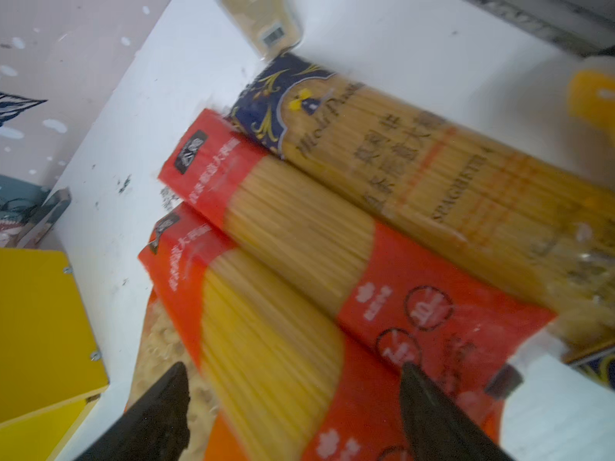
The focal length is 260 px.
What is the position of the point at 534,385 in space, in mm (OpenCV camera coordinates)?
(118, 75, 142)

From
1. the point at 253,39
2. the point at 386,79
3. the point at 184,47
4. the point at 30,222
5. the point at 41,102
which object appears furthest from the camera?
the point at 30,222

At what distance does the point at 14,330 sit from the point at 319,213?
0.332 m

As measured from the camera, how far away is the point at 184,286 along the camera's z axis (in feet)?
0.623

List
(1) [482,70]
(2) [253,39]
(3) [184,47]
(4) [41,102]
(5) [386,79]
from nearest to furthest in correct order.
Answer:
1. (1) [482,70]
2. (5) [386,79]
3. (2) [253,39]
4. (3) [184,47]
5. (4) [41,102]

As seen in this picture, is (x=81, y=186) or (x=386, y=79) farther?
(x=81, y=186)

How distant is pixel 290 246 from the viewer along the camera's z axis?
0.165 m

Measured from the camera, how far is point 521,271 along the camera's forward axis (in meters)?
0.124

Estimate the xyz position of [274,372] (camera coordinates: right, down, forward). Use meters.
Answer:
(-0.018, 0.071, 0.137)

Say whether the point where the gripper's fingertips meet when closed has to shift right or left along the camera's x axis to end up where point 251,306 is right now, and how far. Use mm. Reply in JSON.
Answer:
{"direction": "left", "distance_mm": 30}

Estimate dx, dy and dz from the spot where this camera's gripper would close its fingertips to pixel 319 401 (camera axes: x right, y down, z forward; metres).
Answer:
(0.010, 0.024, 0.025)

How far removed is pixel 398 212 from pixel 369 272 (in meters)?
0.036

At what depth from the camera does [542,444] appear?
138 mm

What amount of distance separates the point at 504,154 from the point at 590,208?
40mm

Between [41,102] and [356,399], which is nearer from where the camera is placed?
[356,399]

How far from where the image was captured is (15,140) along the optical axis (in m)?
0.363

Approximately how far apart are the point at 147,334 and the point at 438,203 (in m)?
0.244

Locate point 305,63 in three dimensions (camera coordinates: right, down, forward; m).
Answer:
(-0.002, -0.119, 0.197)

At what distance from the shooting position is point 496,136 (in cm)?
16.1

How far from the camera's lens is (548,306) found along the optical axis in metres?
0.122

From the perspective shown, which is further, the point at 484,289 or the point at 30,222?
the point at 30,222

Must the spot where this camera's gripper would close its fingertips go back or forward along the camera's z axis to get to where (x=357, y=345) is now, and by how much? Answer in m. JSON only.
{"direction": "forward", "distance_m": 0.040}

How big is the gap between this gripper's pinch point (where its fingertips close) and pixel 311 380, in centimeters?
3.7

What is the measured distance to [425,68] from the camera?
0.184 m

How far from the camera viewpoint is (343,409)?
116 millimetres

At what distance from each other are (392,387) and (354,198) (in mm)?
96

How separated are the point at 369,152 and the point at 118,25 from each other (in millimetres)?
415
